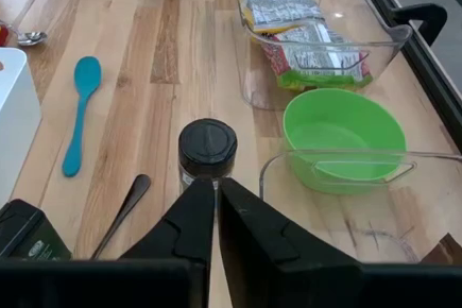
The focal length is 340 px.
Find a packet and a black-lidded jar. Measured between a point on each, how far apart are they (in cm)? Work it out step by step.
Packet: pixel (279, 4), depth ≈ 51.1 cm
Black-lidded jar: pixel (208, 141), depth ≈ 25.7 cm
Gap across the image ≈ 23.4 cm
Depth gap = 51.1 - 25.7 = 25.4 cm
Distance = √(gap across the image² + depth gap²) = √(23.4² + 25.4²) = 34.5 cm
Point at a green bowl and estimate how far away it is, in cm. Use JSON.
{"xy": [334, 119], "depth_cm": 39.6}
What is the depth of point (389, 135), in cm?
35.4
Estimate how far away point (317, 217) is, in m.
0.33
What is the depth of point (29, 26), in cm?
54.2
